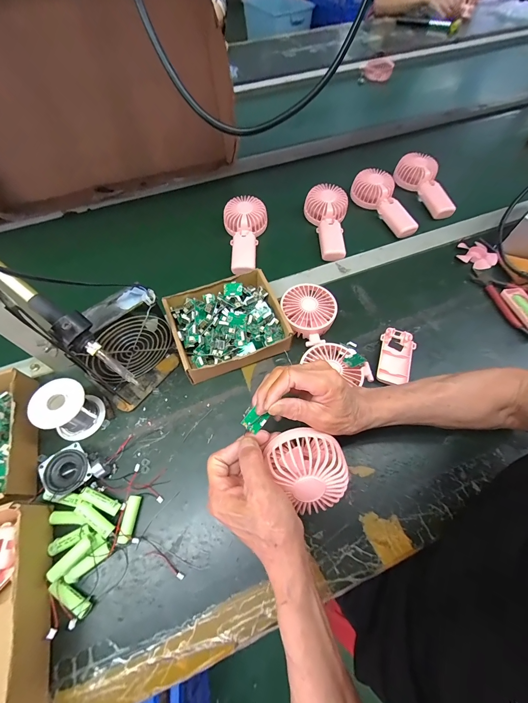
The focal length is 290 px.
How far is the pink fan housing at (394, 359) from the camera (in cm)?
46.0
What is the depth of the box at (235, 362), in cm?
46.6
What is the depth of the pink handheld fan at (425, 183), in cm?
65.2
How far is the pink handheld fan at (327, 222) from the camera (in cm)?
59.9
